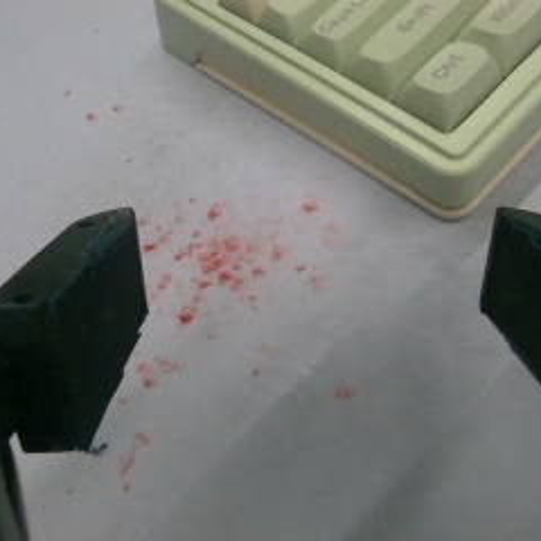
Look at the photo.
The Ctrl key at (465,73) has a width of 2.2 cm.
